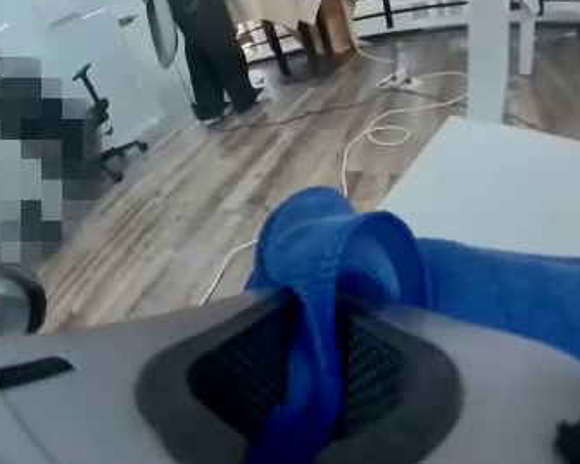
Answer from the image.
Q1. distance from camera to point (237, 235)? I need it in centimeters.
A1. 85 cm.

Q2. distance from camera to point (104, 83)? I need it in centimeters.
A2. 173 cm.

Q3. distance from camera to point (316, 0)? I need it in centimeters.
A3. 102 cm.

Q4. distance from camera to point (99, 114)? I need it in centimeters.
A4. 143 cm.

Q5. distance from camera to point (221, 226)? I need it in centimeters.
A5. 91 cm.

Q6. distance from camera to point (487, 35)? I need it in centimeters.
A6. 11 cm.

